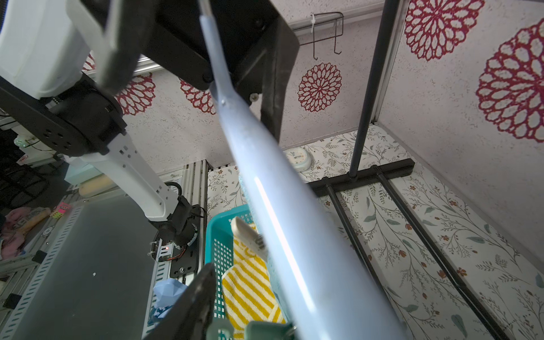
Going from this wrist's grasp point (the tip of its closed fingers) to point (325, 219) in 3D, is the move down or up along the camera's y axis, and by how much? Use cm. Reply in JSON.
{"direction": "up", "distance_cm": 3.8}

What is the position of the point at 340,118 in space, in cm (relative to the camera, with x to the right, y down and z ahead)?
(30.0, -19.2, 80.4)

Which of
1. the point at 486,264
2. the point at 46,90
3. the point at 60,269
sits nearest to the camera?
the point at 46,90

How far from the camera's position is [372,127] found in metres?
0.769

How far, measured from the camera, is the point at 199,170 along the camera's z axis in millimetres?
753

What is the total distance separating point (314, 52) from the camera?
0.621m

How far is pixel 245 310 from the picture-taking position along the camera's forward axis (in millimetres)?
368

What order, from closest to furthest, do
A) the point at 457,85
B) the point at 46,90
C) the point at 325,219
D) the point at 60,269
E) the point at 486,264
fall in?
the point at 325,219 → the point at 46,90 → the point at 486,264 → the point at 457,85 → the point at 60,269

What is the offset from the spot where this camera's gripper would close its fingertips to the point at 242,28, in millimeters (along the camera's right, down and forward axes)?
(-16, -123, 12)

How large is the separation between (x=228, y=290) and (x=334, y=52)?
2.315 feet

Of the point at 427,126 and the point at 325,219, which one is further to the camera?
the point at 427,126

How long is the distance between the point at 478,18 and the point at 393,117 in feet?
1.116

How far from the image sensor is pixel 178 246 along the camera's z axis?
52.7 cm

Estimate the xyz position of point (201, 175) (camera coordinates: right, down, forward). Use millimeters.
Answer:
(-262, 33, 731)

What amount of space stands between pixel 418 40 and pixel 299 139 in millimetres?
475

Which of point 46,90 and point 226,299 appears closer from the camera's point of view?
point 46,90

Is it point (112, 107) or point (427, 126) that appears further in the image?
point (427, 126)

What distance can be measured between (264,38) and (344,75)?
0.686 m

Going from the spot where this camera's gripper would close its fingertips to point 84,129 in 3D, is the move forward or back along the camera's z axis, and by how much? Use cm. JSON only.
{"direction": "forward", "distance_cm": 20.0}

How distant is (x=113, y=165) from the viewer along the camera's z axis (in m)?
0.346

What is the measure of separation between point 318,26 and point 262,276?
639 millimetres

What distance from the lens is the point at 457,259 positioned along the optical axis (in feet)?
1.393

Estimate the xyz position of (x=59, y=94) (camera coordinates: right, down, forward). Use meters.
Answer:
(-0.313, -0.100, 0.282)

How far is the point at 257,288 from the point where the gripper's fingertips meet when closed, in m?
0.348

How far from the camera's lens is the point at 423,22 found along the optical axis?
0.530m

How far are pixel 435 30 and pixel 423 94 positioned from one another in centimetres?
15.7

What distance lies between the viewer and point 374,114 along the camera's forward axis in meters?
0.805
